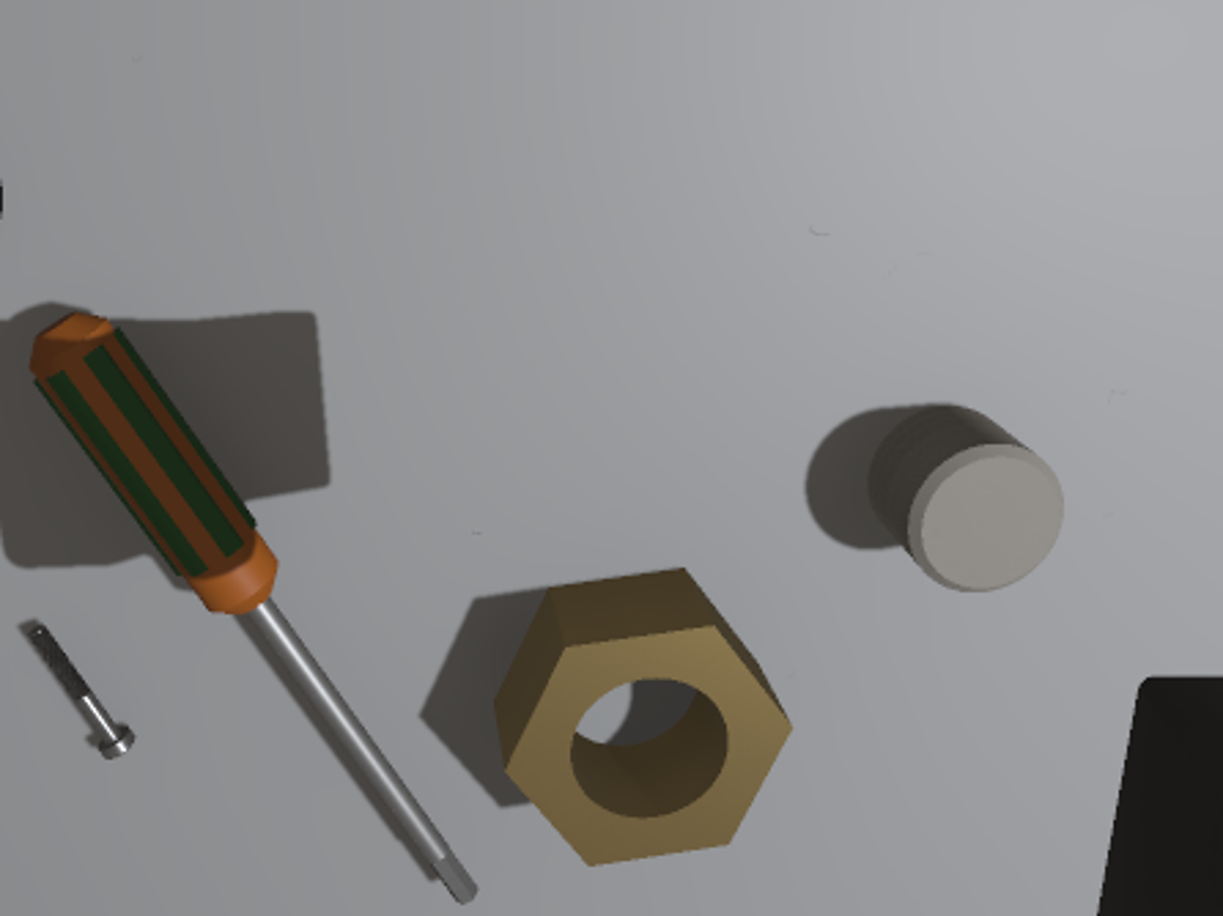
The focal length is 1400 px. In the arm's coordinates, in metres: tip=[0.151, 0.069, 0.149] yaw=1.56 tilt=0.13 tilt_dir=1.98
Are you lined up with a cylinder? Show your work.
Cylinder: at (966, 497)
Going straight down, the gripper lands at: (454, 382)
Error right in the picture ≈ 0.073 m
Error up in the picture ≈ -0.013 m
Picture right, in the arm's axes = (cos(yaw), sin(yaw)) = (cos(1.56), sin(1.56)) = (0.011, 1.000)
Picture up, in the arm's axes = (-sin(yaw), cos(yaw)) = (-1.000, 0.011)
Move = error right × picture right + error up × picture up = 0.073 × (0.011, 1.000) + (-0.013) × (-1.000, 0.011) = (0.014, 0.073) m
Goal = tip + move = (0.151, 0.069) + (0.014, 0.073) = (0.165, 0.142) m
Length of the move = √(0.014² + 0.073²) = 0.074 m
Lined up (within 0.02 m)? 0.074 ≥ 0.02, so no
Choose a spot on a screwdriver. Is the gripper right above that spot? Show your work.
Screwdriver: at (204, 530)
Going straight down, the gripper lands at: (454, 382)
Error right in the picture ≈ -0.037 m
Error up in the picture ≈ -0.016 m
Picture right, in the arm's axes = (cos(yaw), sin(yaw)) = (cos(1.56), sin(1.56)) = (0.011, 1.000)
Picture up, in the arm's axes = (-sin(yaw), cos(yaw)) = (-1.000, 0.011)
Move = error right × picture right + error up × picture up = -0.037 × (0.011, 1.000) + (-0.016) × (-1.000, 0.011) = (0.016, -0.037) m
Goal = tip + move = (0.151, 0.069) + (0.016, -0.037) = (0.167, 0.032) m
Length of the move = √(0.016² + (-0.037)²) = 0.040 m
Lined up (within 0.02 m)? 0.040 ≥ 0.02, so no
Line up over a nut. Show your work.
Nut: at (656, 774)
Going straight down, the gripper lands at: (454, 382)
Error right in the picture ≈ 0.031 m
Error up in the picture ≈ -0.064 m
Picture right, in the arm's axes = (cos(yaw), sin(yaw)) = (cos(1.56), sin(1.56)) = (0.011, 1.000)
Picture up, in the arm's axes = (-sin(yaw), cos(yaw)) = (-1.000, 0.011)
Move = error right × picture right + error up × picture up = 0.031 × (0.011, 1.000) + (-0.064) × (-1.000, 0.011) = (0.064, 0.030) m
Goal = tip + move = (0.151, 0.069) + (0.064, 0.030) = (0.215, 0.099) m
Length of the move = √(0.064² + 0.030²) = 0.071 m
Lined up before moving (within 0.02 m)? 0.071 ≥ 0.02, so no
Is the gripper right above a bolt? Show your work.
Bolt: at (83, 695)
Going straight down, the gripper lands at: (454, 382)
Error right in the picture ≈ -0.058 m
Error up in the picture ≈ -0.048 m
Picture right, in the arm's axes = (cos(yaw), sin(yaw)) = (cos(1.56), sin(1.56)) = (0.011, 1.000)
Picture up, in the arm's axes = (-sin(yaw), cos(yaw)) = (-1.000, 0.011)
Move = error right × picture right + error up × picture up = -0.058 × (0.011, 1.000) + (-0.048) × (-1.000, 0.011) = (0.047, -0.059) m
Goal = tip + move = (0.151, 0.069) + (0.047, -0.059) = (0.198, 0.010) m
Length of the move = √(0.047² + (-0.059)²) = 0.075 m
Lined up (within 0.02 m)? 0.075 ≥ 0.02, so no
